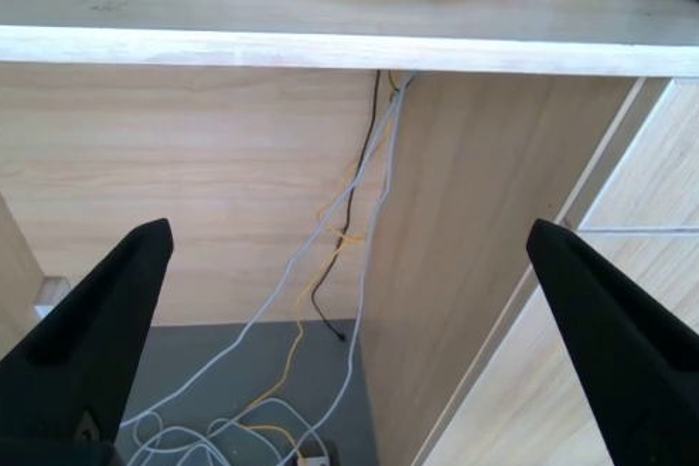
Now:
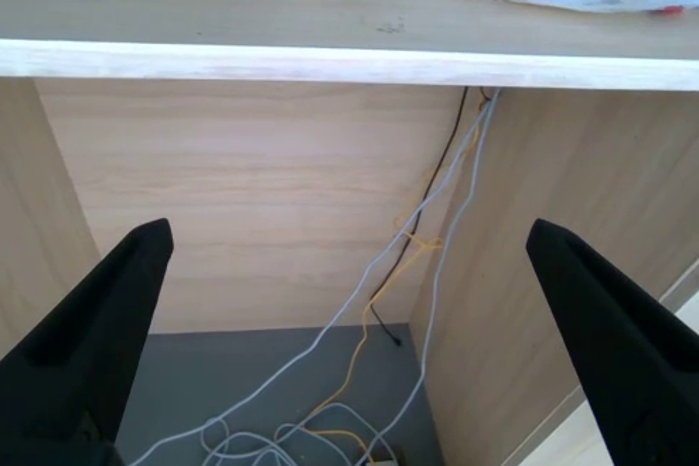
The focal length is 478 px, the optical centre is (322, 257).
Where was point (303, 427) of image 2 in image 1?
[237, 421]
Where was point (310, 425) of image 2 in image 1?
[244, 420]
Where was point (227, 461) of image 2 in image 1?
[157, 455]
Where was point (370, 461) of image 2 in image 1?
[299, 456]
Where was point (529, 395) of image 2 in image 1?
[431, 392]
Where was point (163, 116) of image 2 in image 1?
[73, 108]
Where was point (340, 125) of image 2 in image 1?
[255, 117]
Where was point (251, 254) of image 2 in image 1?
[184, 247]
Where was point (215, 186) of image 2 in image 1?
[137, 179]
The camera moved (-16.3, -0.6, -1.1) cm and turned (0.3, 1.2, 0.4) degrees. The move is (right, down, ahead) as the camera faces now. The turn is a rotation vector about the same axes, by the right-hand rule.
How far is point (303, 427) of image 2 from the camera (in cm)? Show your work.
Same point in image 1: (237, 421)
Lens distortion: small
Without the rotation = (237, 421) rotated by (-0.3, -1.2, -0.4) degrees = (228, 425)
Parallax in x = 228 - 303 = -75 px
Pixels from centre = 228 - 322 = -94 px
Depth = (focal length * move right - pixels from centre * move ahead) / parallax = (478 * (-16.3) - (-94) * (-1.1)) / (-75) = (-7791.4 - 103.4) / (-75) = -7894.8 / (-75) = 105.3 cm
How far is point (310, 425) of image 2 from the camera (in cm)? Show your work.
Same point in image 1: (244, 420)
Lens distortion: small
Without the rotation = (244, 420) rotated by (-0.3, -1.2, -0.4) degrees = (235, 424)
Parallax in x = 235 - 310 = -75 px
Pixels from centre = 235 - 322 = -87 px
Depth = (focal length * move right - pixels from centre * move ahead) / parallax = (478 * (-16.3) - (-87) * (-1.1)) / (-75) = (-7791.4 - 95.7) / (-75) = -7887.1 / (-75) = 105.2 cm
